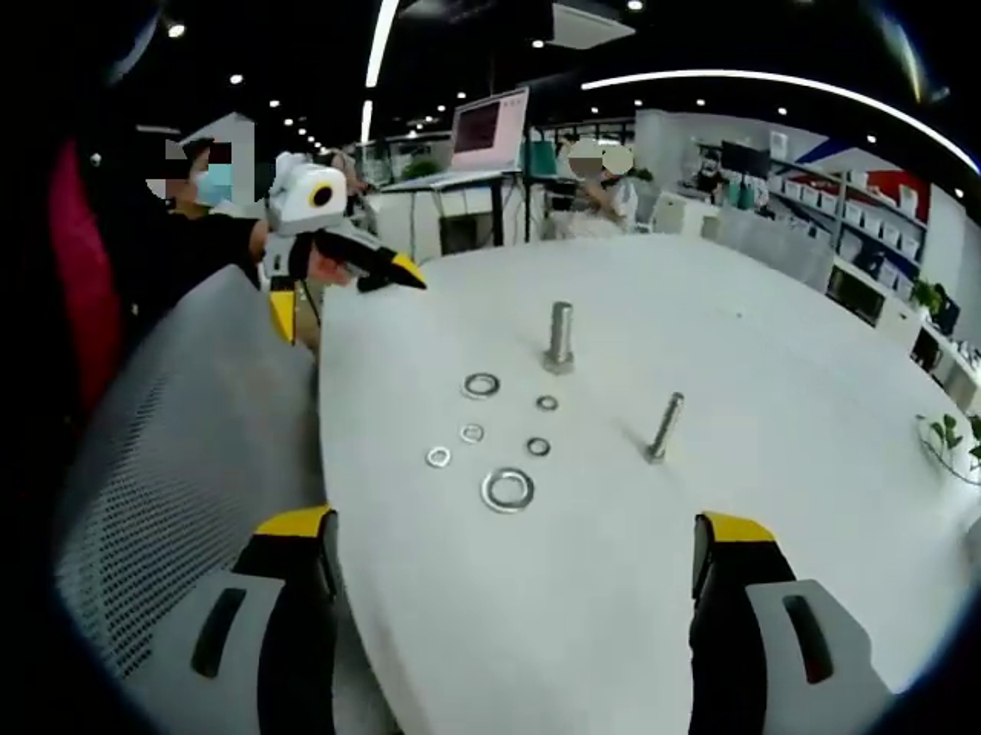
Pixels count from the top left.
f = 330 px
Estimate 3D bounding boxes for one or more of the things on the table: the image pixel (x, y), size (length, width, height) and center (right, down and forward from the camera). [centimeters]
- silver metal bolt: [655, 454], [1.7, 1.1, 6.8], [12.5, 5.1, 21.0] cm

